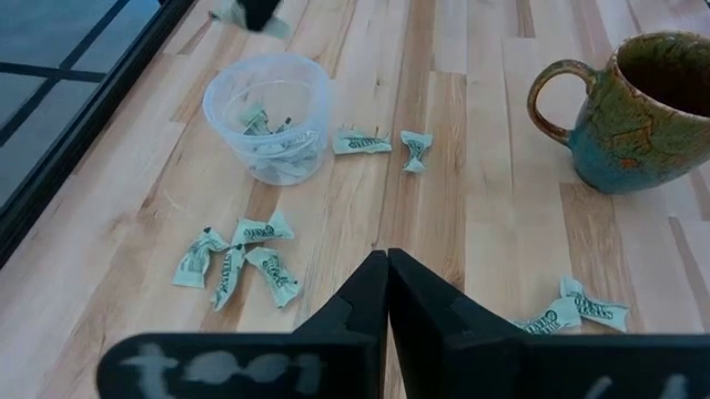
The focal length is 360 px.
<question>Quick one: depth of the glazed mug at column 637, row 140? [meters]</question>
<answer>0.262</answer>
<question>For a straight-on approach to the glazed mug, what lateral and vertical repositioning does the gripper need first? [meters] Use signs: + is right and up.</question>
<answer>0.195, 0.010</answer>
